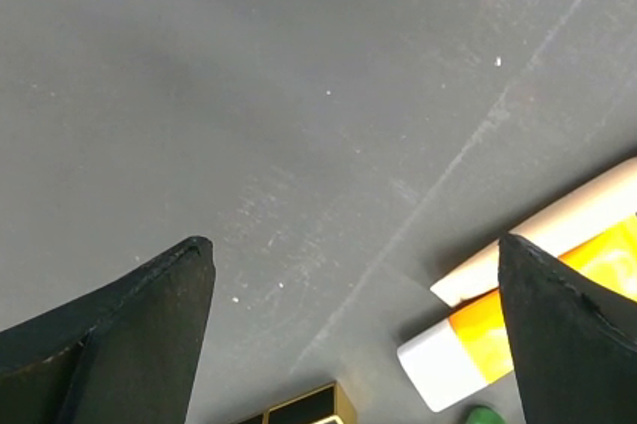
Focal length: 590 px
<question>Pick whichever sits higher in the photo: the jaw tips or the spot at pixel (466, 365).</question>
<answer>In the photo, the jaw tips appear higher than the spot at pixel (466, 365).</answer>
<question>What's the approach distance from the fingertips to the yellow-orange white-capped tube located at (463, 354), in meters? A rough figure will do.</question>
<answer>About 0.02 meters, forward only.</answer>
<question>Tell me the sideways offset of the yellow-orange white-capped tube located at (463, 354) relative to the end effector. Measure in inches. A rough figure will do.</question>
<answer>It's 2 inches to the right.</answer>
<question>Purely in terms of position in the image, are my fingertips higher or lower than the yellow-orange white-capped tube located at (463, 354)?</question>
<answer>The fingertips are higher in the image.</answer>
